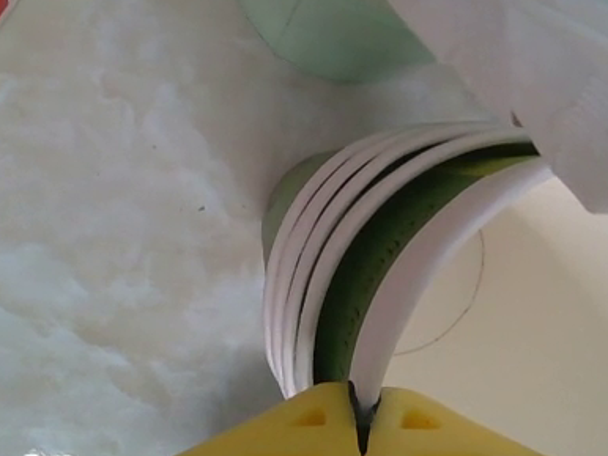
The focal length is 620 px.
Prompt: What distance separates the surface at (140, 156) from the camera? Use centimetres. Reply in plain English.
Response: The surface at (140, 156) is at a depth of 26.2 cm.

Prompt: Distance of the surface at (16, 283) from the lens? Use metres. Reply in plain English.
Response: The estimated depth of the surface at (16, 283) from the camera is 0.265 m.

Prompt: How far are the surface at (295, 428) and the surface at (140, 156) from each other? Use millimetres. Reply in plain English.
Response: distance from the surface at (295, 428) to the surface at (140, 156) is roughly 202 mm

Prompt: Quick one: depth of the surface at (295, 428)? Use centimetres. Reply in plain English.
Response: The surface at (295, 428) is at a depth of 7.9 cm.

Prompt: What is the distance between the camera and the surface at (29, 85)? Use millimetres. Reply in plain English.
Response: Seen from the camera, the surface at (29, 85) lies at a depth of 254 mm.

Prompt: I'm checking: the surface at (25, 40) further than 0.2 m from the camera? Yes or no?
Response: yes

